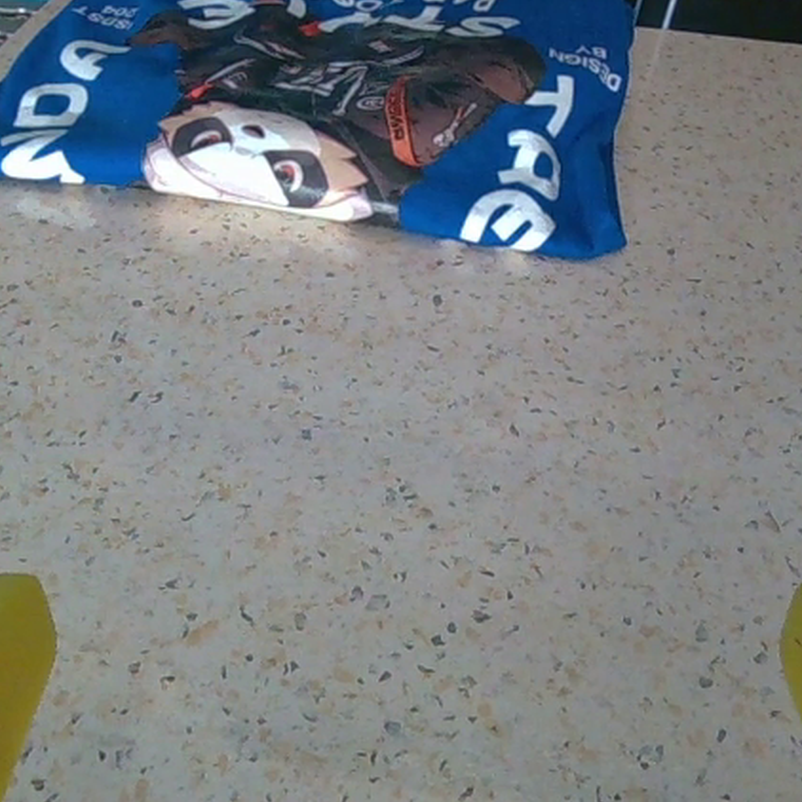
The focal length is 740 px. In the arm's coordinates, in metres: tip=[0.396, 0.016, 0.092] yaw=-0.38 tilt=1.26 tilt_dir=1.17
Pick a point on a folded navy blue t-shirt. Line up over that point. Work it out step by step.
Folded navy blue t-shirt: pixel (310, 82)
Going straight down, the gripper lands at: (381, 793)
Gap right in the picture ≈ -0.040 m
Gap up in the picture ≈ 0.240 m
Picture right, in the arm's axes = (cos(yaw), sin(yaw)) = (cos(-0.38), sin(-0.38)) = (0.929, -0.371)
Picture up, in the arm's axes = (-sin(yaw), cos(yaw)) = (0.371, 0.929)
Move = gap right × picture right + gap up × picture up = -0.040 × (0.929, -0.371) + 0.240 × (0.371, 0.929) = (0.052, 0.238) m
New position = tip + move = (0.396, 0.016) + (0.052, 0.238) = (0.448, 0.254) m
Distance to move = √(0.052² + 0.238²) = 0.244 m
Lined up before moving (within 0.02 m)? 0.244 ≥ 0.02, so no
